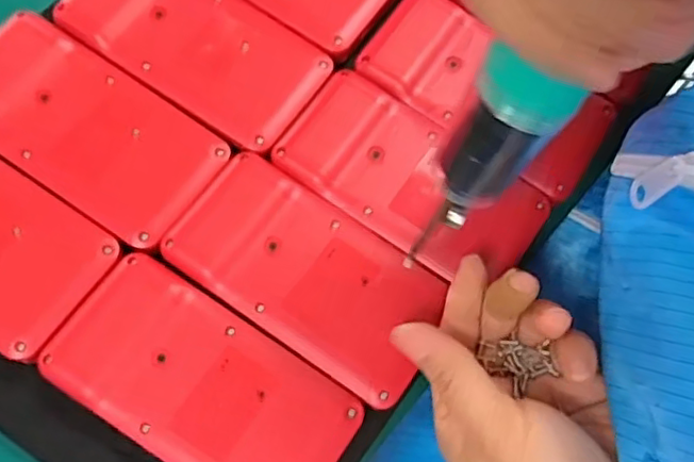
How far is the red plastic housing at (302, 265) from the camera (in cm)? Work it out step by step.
Edge pixels: (189, 209), (416, 371)
True size: about 11.9 cm
Size in the image = sqrt((416 - 189)^2 + (371 - 209)^2) = 279 px
Focal length: about 660 px
Distance from the camera = focal length * true size / size in the image = 660 * 11.9 / 279 = 28.2 cm
